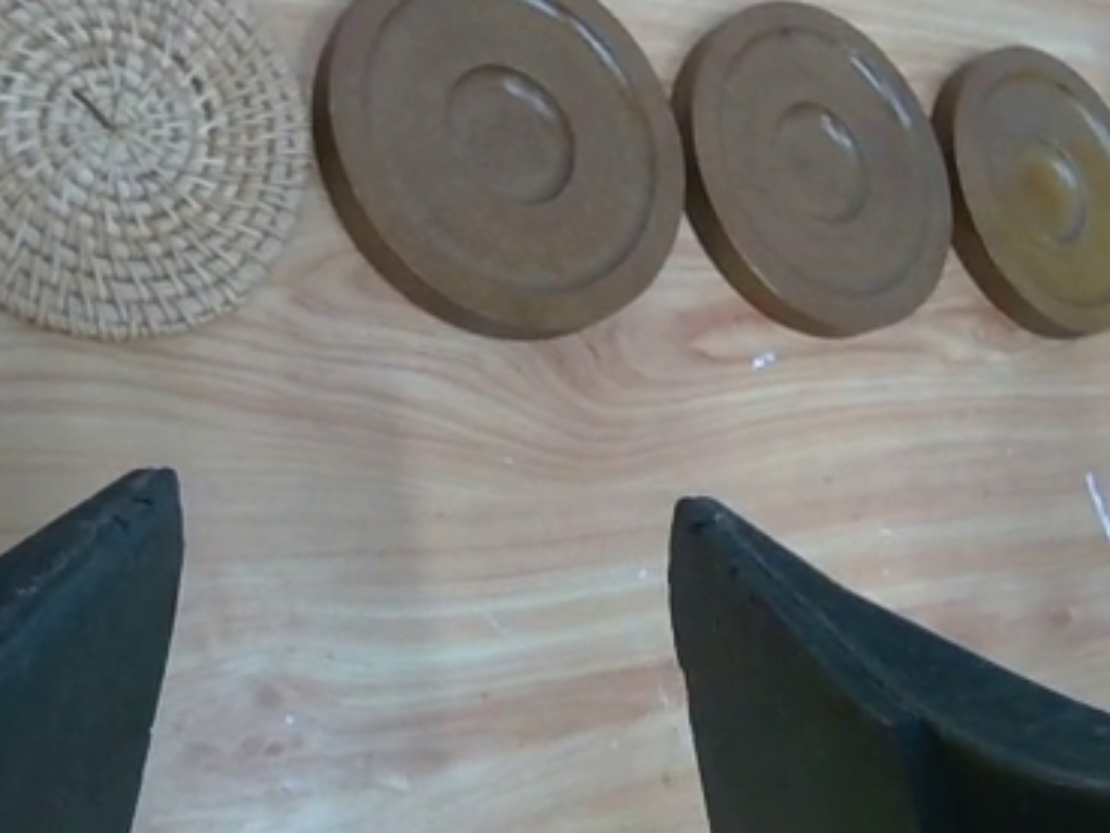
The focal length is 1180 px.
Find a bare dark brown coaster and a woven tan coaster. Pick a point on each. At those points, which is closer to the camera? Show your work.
Bare dark brown coaster: pixel (1054, 218), depth ≈ 42.1 cm
Woven tan coaster: pixel (91, 121), depth ≈ 26.6 cm
Comparison: 26.6 < 42.1
Closer: woven tan coaster
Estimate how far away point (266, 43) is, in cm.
28.9
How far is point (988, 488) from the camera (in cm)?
38.3
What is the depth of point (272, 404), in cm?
27.6
